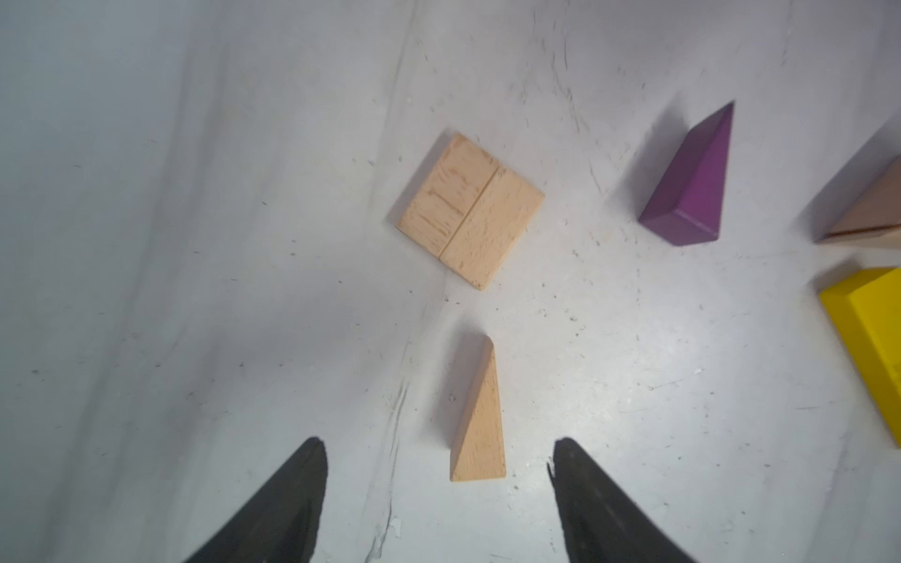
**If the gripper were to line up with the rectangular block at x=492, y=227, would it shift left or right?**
right

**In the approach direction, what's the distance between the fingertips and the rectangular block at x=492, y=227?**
10 centimetres

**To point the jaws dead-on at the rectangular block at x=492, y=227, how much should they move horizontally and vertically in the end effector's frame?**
3 centimetres right and 4 centimetres up

